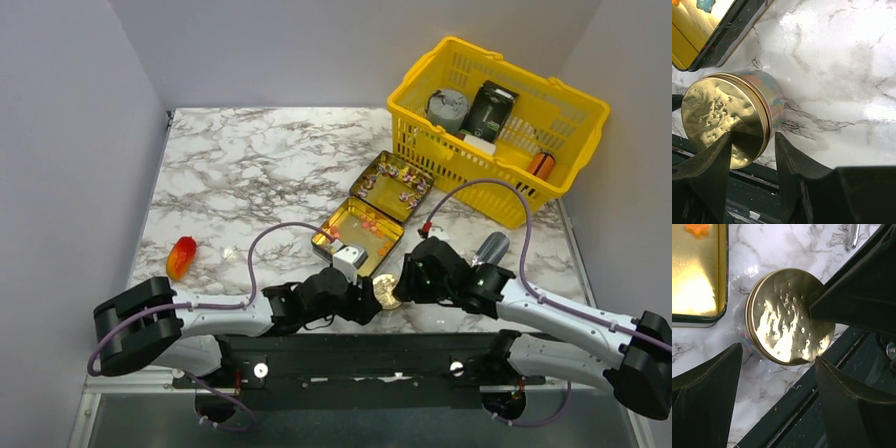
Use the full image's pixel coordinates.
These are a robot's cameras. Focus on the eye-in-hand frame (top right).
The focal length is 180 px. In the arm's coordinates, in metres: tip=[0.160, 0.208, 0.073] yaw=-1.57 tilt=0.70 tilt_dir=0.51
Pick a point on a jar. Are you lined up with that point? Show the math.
Jar: pixel (722, 121)
Going straight down, the gripper lands at: (753, 137)
Offset right in the image: about -0.025 m
Offset up in the image: about 0.012 m
Image right, in the arm's axes = (cos(yaw), sin(yaw)) = (cos(-1.57), sin(-1.57)) = (0.001, -1.000)
Image up, in the arm's axes = (-sin(yaw), cos(yaw)) = (1.000, 0.001)
Move = offset right * image right + offset up * image up = -0.025 * (0.001, -1.000) + 0.012 * (1.000, 0.001) = (0.012, 0.025) m
Target = tip + move = (0.160, 0.208) + (0.012, 0.025) = (0.172, 0.233) m
Length of the move = sqrt(0.012^2 + 0.025^2) = 0.028 m
Lined up (within 0.02 m)? 0.028 >= 0.02, so no
